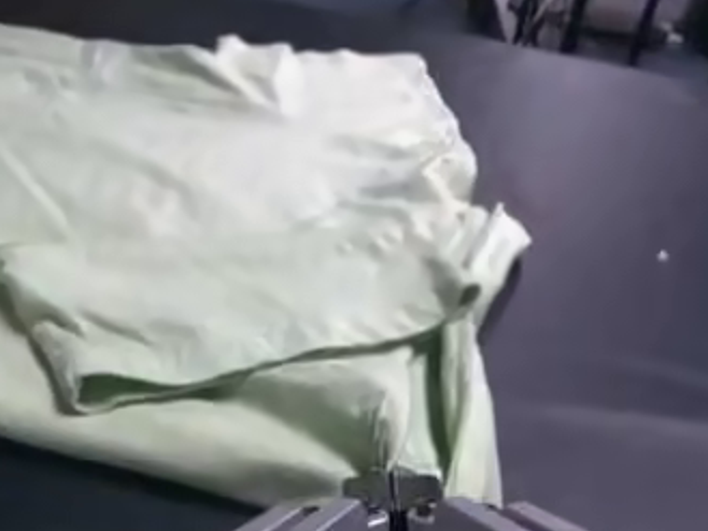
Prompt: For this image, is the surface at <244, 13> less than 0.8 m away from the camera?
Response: Yes

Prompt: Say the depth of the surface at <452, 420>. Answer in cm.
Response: About 26.7 cm

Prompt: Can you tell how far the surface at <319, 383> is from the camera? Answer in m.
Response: About 0.265 m

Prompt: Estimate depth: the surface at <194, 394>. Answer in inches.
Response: About 10.5 in

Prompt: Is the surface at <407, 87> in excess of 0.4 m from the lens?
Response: Yes

